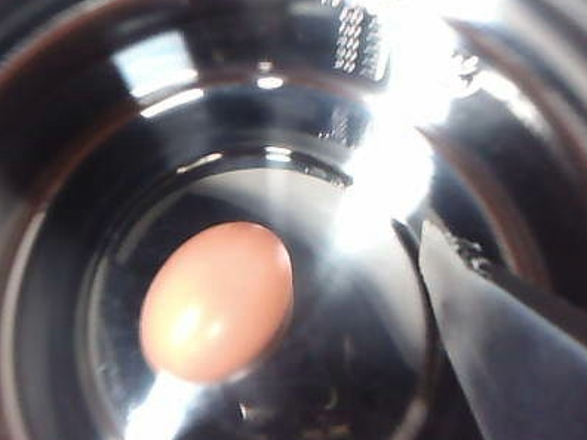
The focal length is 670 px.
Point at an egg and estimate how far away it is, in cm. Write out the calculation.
Position in the image: (217, 301)
Edge pixels: (155, 372), (277, 237)
Apparent size = sqrt((277 - 155)**2 + (372 - 237)**2) = 182 px
Physical size ~ 5.9 cm
Depth = focal length * physical size / apparent size = 670 * 5.9 / 182 = 21.7 cm
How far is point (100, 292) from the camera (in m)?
0.26
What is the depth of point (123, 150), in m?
0.26
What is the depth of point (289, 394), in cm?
24.6
